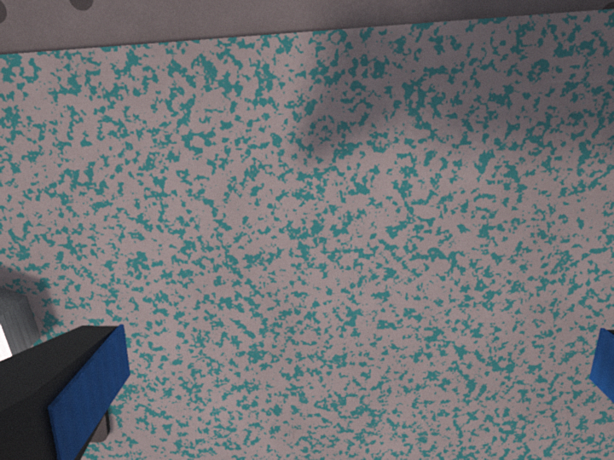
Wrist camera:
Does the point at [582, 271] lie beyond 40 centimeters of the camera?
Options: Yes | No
No

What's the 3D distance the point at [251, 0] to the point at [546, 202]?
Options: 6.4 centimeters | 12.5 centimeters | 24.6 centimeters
12.5 centimeters

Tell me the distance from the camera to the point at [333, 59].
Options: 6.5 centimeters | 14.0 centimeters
14.0 centimeters

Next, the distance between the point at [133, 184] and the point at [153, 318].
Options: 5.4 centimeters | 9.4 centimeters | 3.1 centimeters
5.4 centimeters

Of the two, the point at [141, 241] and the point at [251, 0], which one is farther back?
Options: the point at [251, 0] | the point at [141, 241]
the point at [141, 241]

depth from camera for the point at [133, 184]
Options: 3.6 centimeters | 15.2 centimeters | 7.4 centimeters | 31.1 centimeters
15.2 centimeters

